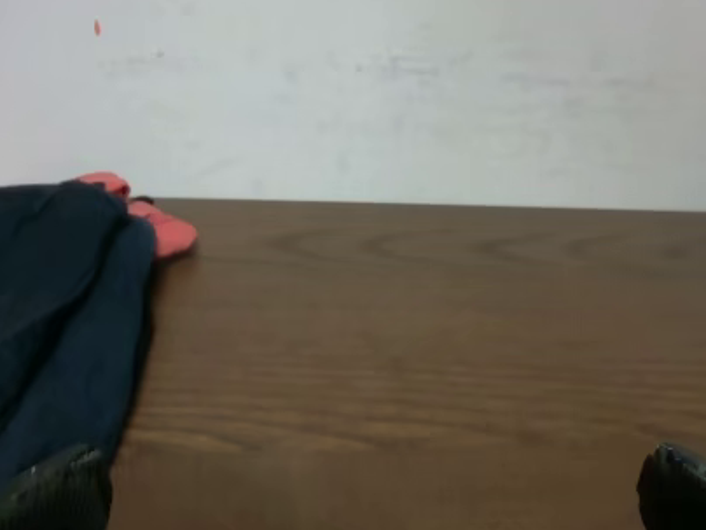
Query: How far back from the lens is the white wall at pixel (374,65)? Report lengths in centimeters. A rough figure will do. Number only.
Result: 56
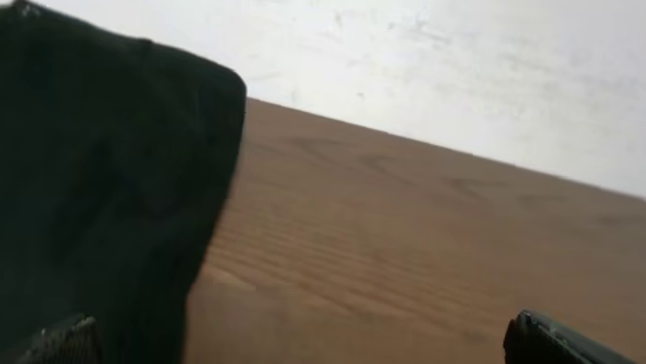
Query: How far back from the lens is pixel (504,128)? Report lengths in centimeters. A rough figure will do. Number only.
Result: 61
